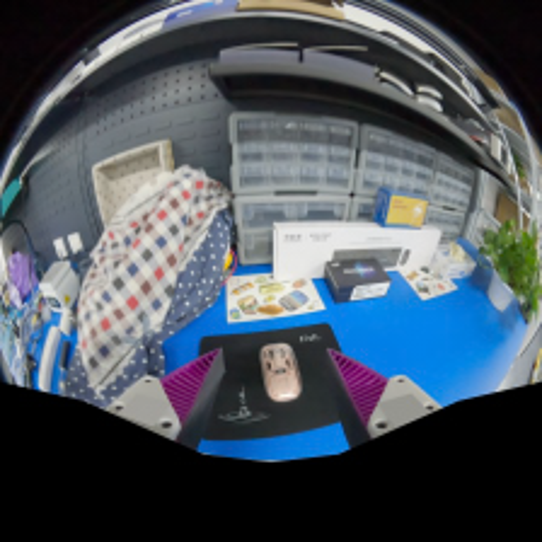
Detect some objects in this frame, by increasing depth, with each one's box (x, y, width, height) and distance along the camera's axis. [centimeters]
- black mouse pad: [201, 324, 140, 116]; 27.7 cm
- checkered cloth: [77, 167, 153, 220]; 29.1 cm
- pink toy car: [261, 344, 41, 58]; 32.6 cm
- blue polka dot cloth: [63, 211, 169, 198]; 41.3 cm
- yellow and blue box: [373, 186, 55, 41]; 43.5 cm
- small black box: [324, 259, 66, 43]; 45.4 cm
- white keyboard box: [273, 223, 167, 58]; 48.2 cm
- sticker sheet: [227, 273, 97, 49]; 48.6 cm
- sticker sheet: [402, 271, 55, 29]; 51.0 cm

